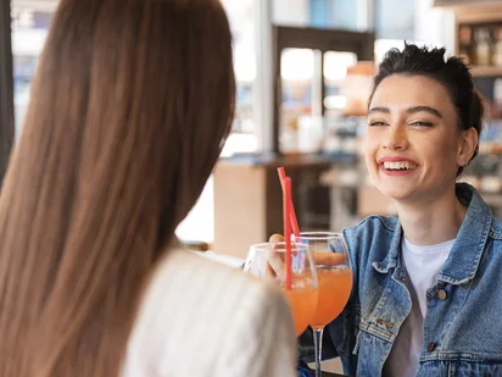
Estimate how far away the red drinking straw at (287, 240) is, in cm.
142.8
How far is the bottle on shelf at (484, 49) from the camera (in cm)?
619.7
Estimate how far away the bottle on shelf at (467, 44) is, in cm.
620.3
